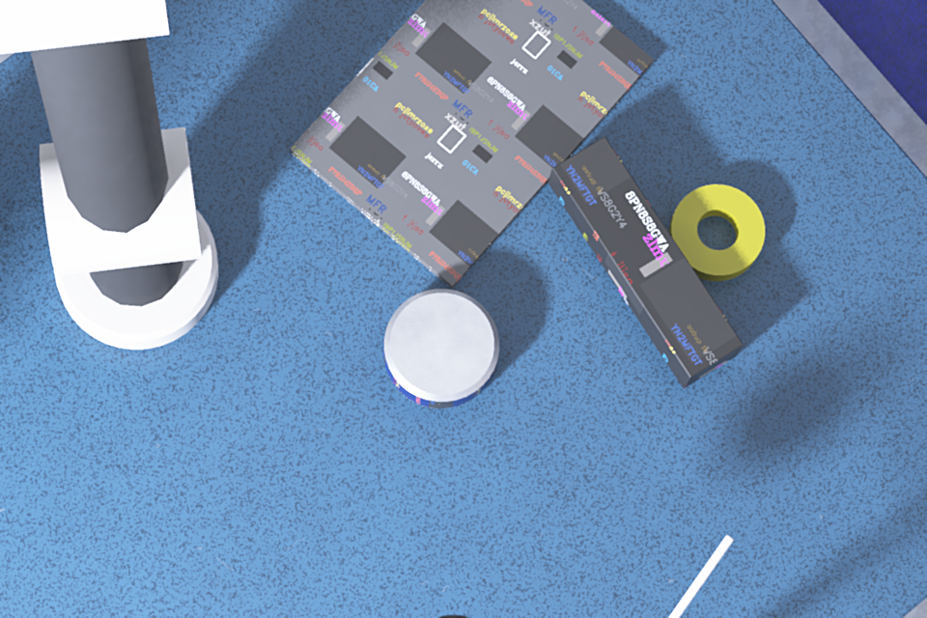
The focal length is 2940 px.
Measure the straight-line distance from the point at column 327, row 181 to the box located at column 644, row 263.
0.25 meters

What distance is there between the point at column 470, row 318 and the can located at column 440, row 349?
0.03 meters

does the camera sit more than 4 meters from the box located at column 644, row 263
no

